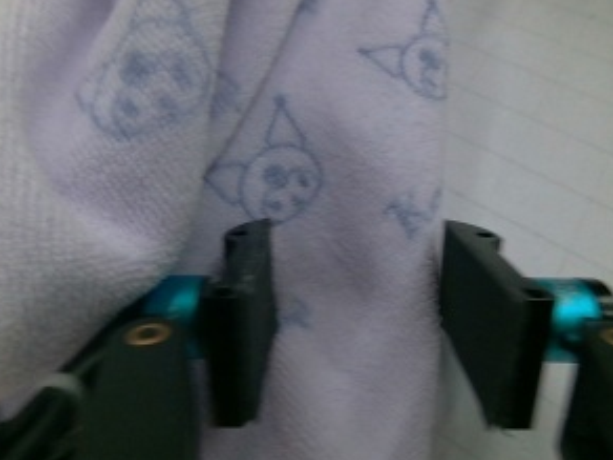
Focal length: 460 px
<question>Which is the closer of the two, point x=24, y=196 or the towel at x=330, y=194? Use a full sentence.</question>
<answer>Measured from the camera, the closer of point x=24, y=196 and the towel at x=330, y=194 is point x=24, y=196.</answer>
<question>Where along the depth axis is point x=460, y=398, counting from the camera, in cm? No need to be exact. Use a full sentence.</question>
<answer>Point x=460, y=398 has a depth from the camera of 10 centimetres.</answer>
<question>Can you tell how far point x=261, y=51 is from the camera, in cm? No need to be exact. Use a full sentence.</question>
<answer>Seen from the camera, point x=261, y=51 lies at a depth of 10 centimetres.</answer>
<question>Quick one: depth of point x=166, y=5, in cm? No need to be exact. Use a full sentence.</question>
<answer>The depth of point x=166, y=5 is 8 centimetres.</answer>
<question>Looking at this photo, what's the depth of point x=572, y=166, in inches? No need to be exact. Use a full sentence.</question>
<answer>Point x=572, y=166 has a depth from the camera of 5 inches.</answer>
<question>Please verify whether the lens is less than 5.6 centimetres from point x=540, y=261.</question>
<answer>nope</answer>
